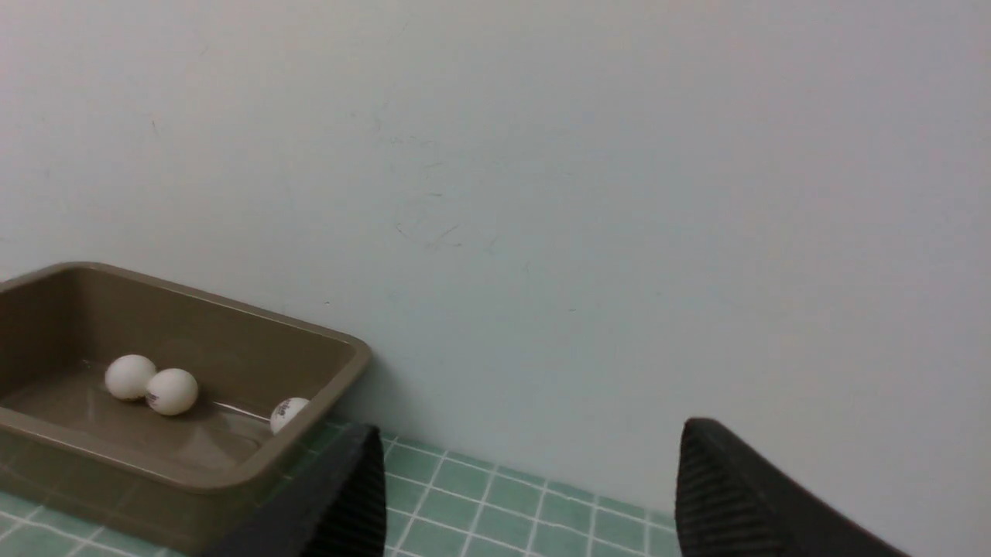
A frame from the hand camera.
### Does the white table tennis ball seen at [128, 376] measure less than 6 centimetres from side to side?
yes

